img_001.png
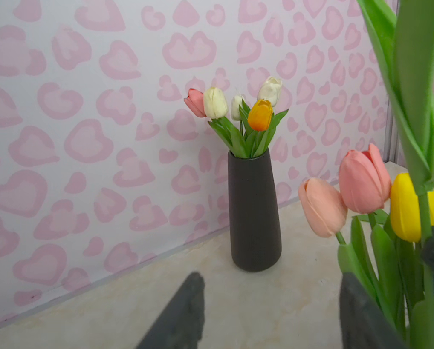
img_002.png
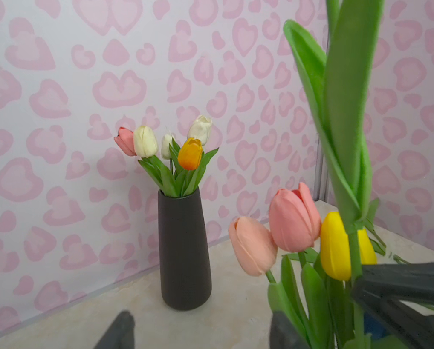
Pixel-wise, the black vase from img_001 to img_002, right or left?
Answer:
left
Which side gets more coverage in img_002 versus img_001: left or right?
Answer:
right
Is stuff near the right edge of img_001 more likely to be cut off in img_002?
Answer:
no
